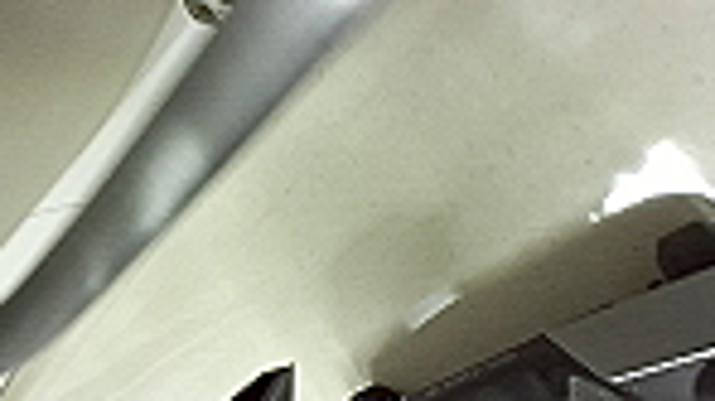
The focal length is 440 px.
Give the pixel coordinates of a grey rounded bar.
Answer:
[195,132]

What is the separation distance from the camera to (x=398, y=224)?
2.475ft

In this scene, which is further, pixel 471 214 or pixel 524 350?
pixel 471 214

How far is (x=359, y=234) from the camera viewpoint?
2.608 feet

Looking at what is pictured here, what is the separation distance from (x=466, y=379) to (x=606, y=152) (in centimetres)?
35.7

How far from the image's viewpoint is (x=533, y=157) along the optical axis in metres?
0.631

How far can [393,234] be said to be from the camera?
763 mm

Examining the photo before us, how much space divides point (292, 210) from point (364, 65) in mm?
310

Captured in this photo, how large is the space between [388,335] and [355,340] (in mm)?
78

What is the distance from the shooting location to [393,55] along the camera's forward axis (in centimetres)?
69.9

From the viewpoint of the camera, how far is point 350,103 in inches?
29.55

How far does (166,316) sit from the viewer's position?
1134 millimetres

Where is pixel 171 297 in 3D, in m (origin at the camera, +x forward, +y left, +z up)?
(1.103, 0.463, -0.242)

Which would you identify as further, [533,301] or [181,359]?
[181,359]

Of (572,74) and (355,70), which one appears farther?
(355,70)

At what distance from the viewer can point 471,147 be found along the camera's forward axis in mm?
670

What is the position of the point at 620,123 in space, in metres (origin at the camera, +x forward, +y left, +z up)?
(0.572, -0.352, 0.103)

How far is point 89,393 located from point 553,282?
1474mm
